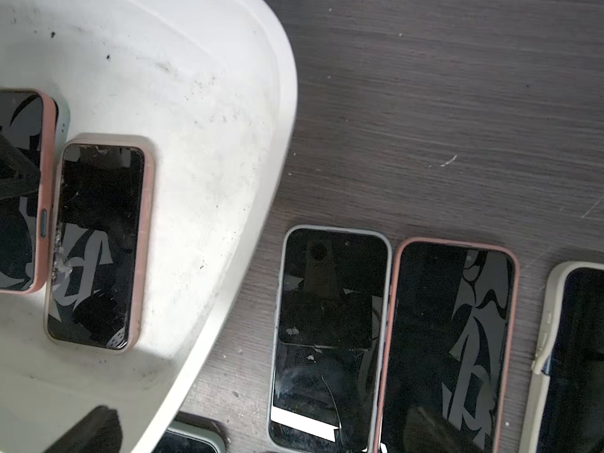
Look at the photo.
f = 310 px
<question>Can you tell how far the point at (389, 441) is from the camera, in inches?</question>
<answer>about 8 in</answer>
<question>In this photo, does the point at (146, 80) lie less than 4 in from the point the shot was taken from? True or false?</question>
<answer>false</answer>
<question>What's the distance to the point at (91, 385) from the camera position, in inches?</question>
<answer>about 8 in</answer>
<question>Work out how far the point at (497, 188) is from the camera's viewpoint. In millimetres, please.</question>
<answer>about 217 mm</answer>
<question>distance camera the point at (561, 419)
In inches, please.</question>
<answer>about 8 in</answer>
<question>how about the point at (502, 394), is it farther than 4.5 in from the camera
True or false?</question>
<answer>true</answer>
